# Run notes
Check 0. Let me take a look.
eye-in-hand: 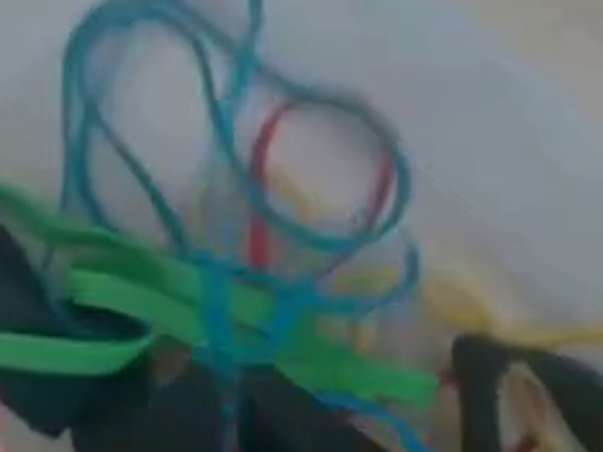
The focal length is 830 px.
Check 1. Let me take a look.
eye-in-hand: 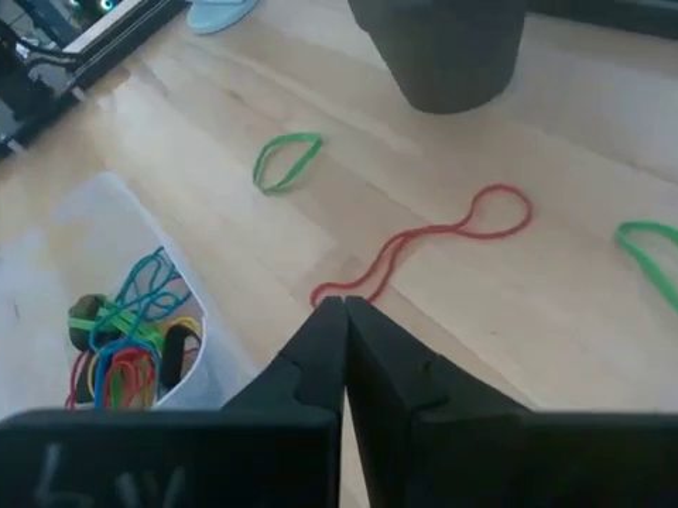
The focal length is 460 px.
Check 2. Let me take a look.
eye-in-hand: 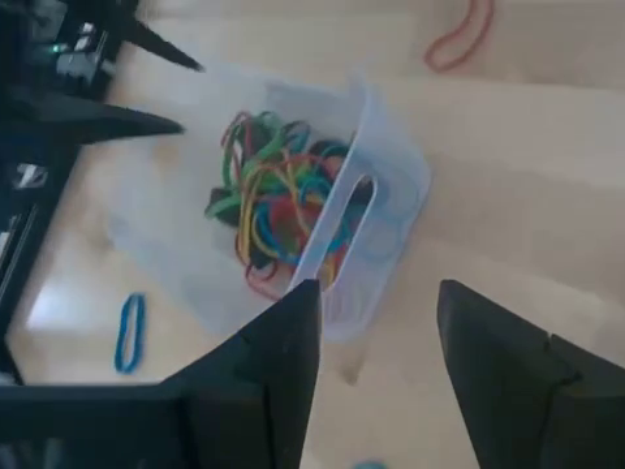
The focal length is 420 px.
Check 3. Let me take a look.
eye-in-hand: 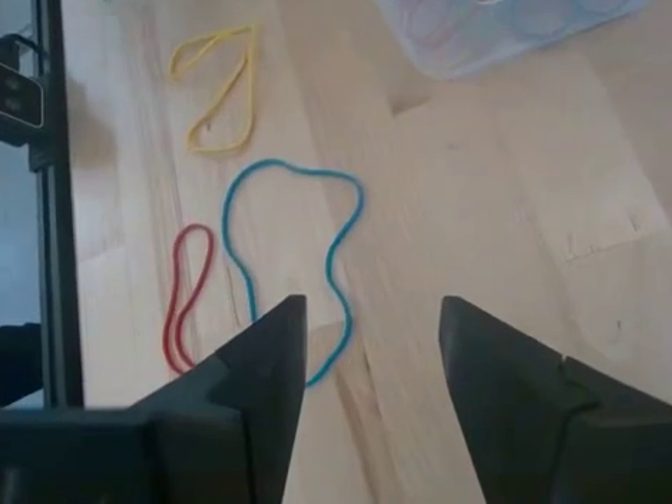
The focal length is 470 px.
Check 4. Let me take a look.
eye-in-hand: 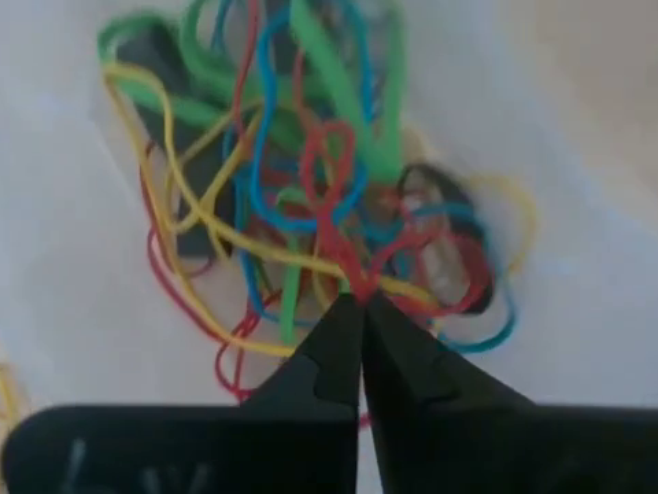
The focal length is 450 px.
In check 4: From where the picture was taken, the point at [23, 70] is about 0.183 m away.
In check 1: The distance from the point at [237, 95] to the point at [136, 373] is 0.301 m.
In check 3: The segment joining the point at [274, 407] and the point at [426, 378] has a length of 0.150 m.
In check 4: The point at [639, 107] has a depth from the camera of 0.159 m.
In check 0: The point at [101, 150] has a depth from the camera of 0.178 m.
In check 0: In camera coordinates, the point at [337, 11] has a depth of 0.184 m.
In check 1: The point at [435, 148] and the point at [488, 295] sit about 0.122 m from each other.
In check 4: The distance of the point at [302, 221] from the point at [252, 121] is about 0.036 m.
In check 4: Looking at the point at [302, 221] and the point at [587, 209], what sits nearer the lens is the point at [302, 221].
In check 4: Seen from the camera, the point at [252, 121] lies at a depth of 0.140 m.
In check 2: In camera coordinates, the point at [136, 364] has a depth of 0.392 m.
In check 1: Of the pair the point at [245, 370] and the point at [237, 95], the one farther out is the point at [237, 95].
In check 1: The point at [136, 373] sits 0.280 m from the camera.
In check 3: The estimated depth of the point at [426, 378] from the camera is 0.213 m.
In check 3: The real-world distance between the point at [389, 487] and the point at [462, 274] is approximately 0.102 m.
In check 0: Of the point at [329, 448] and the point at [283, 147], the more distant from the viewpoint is the point at [283, 147].
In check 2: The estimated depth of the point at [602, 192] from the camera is 0.178 m.
